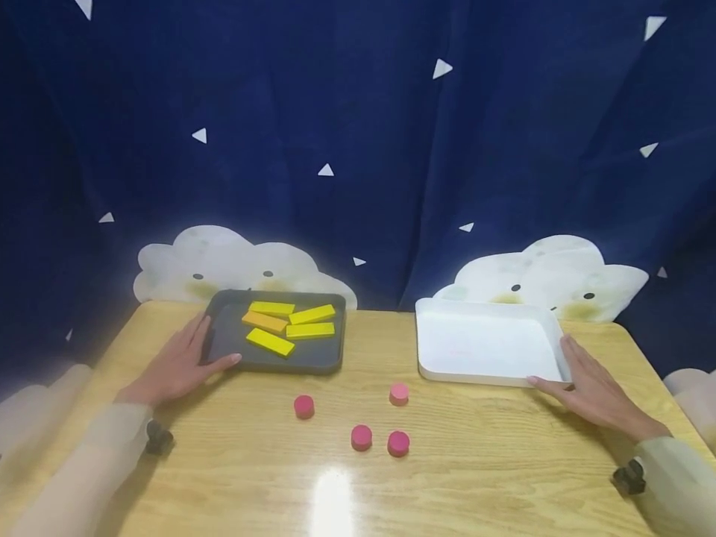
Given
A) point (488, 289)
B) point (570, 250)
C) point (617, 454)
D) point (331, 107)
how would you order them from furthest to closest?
point (488, 289), point (570, 250), point (617, 454), point (331, 107)

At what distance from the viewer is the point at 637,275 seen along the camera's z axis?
0.633 metres

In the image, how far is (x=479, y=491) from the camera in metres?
0.480

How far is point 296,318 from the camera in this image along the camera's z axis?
699mm

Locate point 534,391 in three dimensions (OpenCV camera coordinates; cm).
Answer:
(29.2, 22.7, 59.4)

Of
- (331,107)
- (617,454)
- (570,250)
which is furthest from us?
(570,250)

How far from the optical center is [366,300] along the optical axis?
730mm

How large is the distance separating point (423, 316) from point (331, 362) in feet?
0.656

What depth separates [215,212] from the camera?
596 mm

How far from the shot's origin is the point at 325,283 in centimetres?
70.3

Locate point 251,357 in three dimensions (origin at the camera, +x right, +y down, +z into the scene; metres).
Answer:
(-0.192, 0.179, 0.643)

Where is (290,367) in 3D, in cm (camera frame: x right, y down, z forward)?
(-11.9, 19.4, 62.7)

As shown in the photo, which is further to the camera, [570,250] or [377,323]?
[377,323]

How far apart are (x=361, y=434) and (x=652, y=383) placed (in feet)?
1.687

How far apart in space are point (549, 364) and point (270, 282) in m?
0.545

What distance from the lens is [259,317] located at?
69.0 cm

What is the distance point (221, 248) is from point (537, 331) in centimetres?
61.4

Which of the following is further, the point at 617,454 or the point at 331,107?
the point at 617,454

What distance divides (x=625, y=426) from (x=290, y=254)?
0.571 metres

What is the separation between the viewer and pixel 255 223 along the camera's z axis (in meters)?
0.606

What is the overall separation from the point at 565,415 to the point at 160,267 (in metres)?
0.759

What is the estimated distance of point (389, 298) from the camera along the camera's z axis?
716 mm
